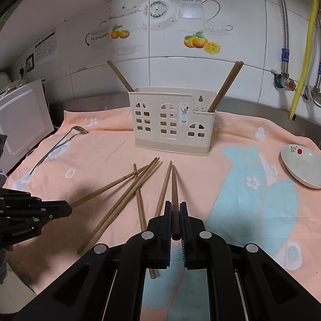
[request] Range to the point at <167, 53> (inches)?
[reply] 14in
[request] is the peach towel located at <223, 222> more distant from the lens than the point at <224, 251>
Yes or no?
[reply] yes
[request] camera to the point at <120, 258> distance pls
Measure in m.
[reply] 0.06m
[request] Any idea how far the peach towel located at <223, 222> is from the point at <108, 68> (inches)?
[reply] 21in
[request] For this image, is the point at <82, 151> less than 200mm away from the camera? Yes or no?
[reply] no
